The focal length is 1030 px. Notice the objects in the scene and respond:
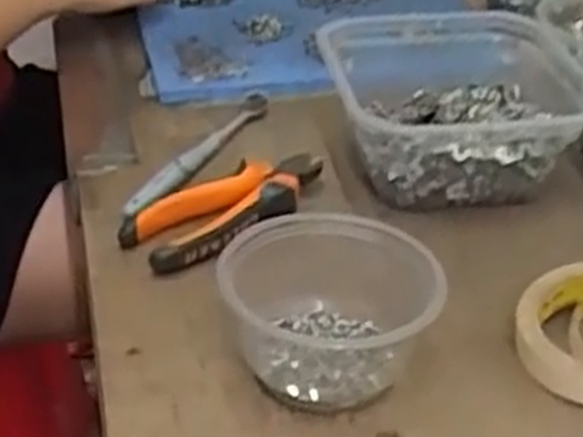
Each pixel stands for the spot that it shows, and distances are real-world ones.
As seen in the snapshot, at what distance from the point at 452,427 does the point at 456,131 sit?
0.666 ft

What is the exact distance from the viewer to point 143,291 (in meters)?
0.61

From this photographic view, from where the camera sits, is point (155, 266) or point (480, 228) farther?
point (480, 228)

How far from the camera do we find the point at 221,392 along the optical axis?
1.771 ft

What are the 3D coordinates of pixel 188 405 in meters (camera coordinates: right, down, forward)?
(-0.053, 0.098, 0.534)

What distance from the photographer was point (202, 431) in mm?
518

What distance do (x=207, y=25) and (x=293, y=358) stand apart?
469 millimetres

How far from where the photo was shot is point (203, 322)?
0.58 metres

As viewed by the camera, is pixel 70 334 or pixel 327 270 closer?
pixel 327 270

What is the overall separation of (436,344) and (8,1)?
453 millimetres

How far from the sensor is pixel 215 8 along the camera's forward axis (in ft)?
3.12

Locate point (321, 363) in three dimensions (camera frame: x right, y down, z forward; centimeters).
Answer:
(1.6, 7.6, 54.0)

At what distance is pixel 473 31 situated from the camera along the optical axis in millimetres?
777

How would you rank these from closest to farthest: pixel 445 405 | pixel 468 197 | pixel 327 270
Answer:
pixel 445 405, pixel 327 270, pixel 468 197

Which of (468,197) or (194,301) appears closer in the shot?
(194,301)

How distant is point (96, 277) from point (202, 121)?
0.20 metres

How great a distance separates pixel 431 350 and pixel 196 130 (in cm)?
27.3

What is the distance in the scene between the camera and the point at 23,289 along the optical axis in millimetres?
951

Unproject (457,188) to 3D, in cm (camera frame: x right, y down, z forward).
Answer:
(11.0, -2.0, 67.9)

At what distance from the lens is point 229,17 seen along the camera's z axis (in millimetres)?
947

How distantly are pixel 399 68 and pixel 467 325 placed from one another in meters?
0.26

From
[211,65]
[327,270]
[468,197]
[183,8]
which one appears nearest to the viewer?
[327,270]

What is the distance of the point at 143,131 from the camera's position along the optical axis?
0.74 metres
